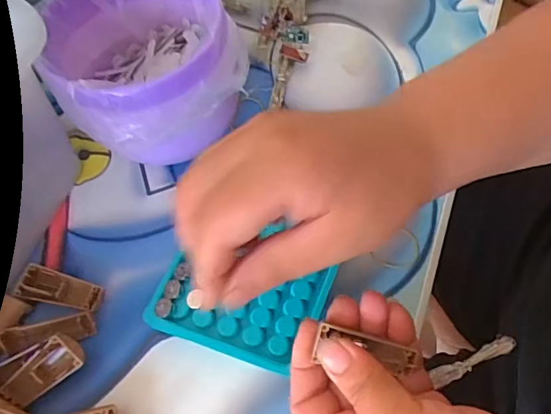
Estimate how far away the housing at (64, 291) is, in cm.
29.8
